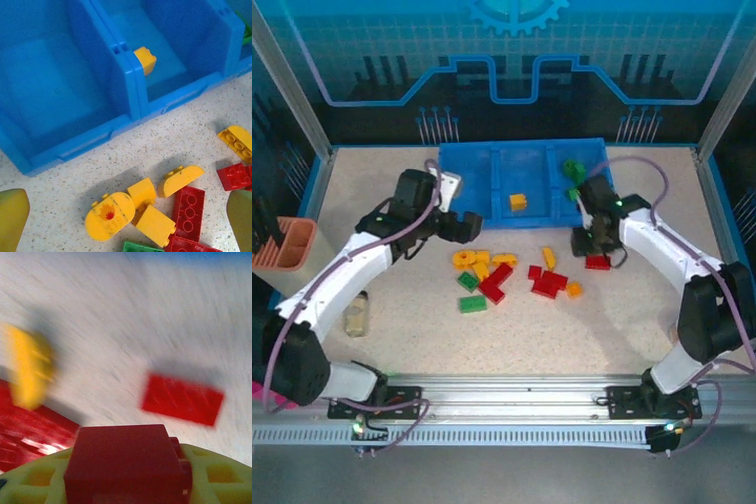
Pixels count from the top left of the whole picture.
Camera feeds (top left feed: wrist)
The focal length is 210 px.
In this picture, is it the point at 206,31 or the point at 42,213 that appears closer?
the point at 42,213

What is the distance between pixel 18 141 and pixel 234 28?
0.945ft

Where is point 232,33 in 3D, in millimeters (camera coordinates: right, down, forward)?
(133, -115, 254)

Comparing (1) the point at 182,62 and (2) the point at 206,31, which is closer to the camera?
(2) the point at 206,31

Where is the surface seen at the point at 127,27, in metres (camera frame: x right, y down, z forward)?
(0.002, -0.183, 0.376)

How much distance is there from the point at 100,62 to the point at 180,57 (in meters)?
0.161

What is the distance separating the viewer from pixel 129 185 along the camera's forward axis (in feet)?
0.931

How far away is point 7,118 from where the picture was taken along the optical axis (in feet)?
0.729

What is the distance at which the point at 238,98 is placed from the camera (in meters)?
0.353

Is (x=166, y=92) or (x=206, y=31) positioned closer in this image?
(x=206, y=31)

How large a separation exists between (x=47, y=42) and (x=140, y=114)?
21.8 cm

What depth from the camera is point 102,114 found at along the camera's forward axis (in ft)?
1.021

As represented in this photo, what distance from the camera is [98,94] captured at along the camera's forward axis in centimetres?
32.2

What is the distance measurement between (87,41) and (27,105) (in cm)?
13.0

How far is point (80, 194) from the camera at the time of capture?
273 millimetres

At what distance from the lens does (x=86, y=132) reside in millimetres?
246

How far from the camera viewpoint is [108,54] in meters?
0.232
